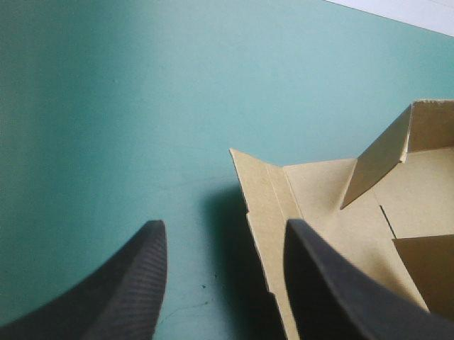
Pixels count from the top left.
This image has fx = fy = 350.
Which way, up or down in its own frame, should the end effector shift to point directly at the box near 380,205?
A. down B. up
A
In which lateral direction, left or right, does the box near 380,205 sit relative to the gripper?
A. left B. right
B
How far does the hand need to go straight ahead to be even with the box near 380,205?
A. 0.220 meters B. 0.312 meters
A
